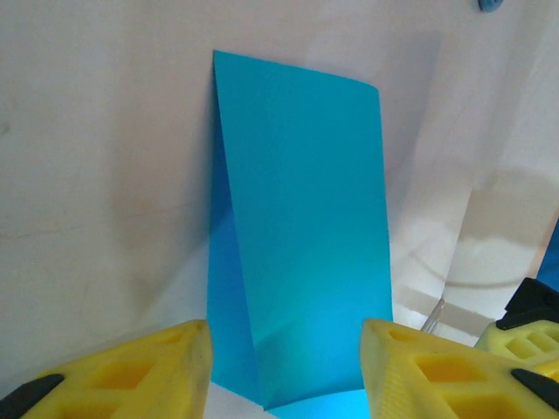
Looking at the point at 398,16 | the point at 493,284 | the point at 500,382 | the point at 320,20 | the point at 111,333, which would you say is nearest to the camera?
the point at 500,382

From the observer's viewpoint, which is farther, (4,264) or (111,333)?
(111,333)

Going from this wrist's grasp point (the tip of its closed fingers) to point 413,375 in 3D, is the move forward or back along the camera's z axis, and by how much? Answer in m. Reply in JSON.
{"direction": "back", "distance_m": 0.031}

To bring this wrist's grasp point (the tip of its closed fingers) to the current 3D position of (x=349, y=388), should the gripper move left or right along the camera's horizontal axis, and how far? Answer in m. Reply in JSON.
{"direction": "right", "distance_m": 0.024}

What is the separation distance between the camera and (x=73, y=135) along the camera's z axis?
0.217 feet

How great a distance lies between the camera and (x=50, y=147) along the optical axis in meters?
0.063

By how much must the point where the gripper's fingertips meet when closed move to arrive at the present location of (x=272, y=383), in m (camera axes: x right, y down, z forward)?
(-0.004, 0.017, 0.008)

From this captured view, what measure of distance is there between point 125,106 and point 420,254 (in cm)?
34.9

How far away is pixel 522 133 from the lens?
56.3 cm

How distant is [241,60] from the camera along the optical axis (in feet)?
0.307

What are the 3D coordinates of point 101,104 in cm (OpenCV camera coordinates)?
(-3.6, -2.1, 6.9)

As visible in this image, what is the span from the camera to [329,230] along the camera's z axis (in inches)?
4.89

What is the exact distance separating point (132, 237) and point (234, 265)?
0.029m

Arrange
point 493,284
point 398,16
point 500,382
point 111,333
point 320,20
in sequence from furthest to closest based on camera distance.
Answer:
point 493,284 → point 398,16 → point 320,20 → point 111,333 → point 500,382

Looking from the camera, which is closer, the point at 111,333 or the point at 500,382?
the point at 500,382

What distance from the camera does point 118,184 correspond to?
0.076 meters

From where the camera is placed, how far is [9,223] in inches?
2.42

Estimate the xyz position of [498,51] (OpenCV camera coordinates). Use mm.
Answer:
(262, -190, 407)

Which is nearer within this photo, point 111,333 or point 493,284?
point 111,333

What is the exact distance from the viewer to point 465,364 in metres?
0.068

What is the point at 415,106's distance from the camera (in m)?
0.221

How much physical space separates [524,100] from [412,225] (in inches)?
16.83

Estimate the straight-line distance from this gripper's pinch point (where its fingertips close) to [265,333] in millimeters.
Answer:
9

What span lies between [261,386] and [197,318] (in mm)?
29

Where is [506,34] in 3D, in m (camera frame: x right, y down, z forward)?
(0.280, -0.216, 0.421)

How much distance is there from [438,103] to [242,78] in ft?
0.719

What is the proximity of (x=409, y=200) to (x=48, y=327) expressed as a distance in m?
0.250
